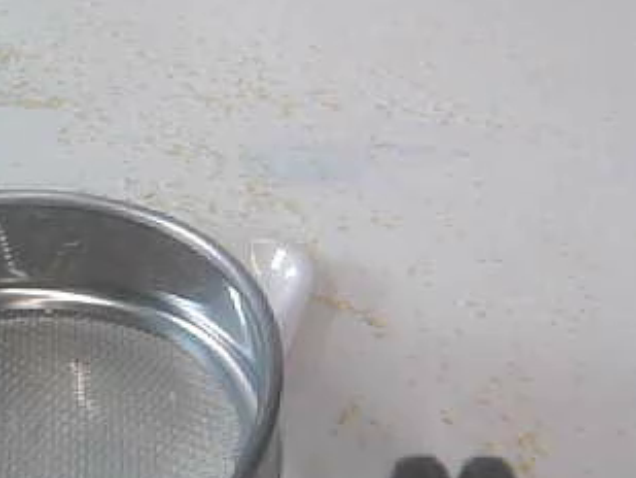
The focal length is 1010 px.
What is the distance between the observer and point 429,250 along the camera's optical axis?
1.386ft

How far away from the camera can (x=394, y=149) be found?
1.607 feet

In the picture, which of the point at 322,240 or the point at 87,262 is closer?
the point at 87,262

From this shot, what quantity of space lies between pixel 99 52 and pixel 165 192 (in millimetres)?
150

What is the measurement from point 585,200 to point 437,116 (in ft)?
0.33

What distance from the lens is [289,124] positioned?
51.2 centimetres

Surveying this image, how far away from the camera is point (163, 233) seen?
344 mm

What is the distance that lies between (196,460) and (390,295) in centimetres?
11.0

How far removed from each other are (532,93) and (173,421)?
28.9cm

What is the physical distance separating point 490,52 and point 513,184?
0.468 ft

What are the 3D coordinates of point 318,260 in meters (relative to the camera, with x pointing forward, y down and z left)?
(0.419, 0.009, 0.000)

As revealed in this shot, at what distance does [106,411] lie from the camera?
344mm

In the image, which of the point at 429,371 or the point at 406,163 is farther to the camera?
the point at 406,163

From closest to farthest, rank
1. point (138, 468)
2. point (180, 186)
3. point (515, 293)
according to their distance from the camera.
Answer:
point (138, 468), point (515, 293), point (180, 186)

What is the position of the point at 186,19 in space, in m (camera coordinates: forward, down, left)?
(0.614, -0.128, 0.076)

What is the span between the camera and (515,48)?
0.58 meters

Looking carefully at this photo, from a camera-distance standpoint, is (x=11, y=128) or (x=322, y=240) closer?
(x=322, y=240)

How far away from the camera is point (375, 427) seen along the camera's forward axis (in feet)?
1.12

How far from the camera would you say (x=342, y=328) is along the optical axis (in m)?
0.38

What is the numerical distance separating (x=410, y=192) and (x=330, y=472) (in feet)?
0.55

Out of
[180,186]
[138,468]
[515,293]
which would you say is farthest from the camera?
[180,186]

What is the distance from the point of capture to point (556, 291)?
1.302ft

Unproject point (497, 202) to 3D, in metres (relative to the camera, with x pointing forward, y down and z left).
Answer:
(0.450, -0.016, -0.080)
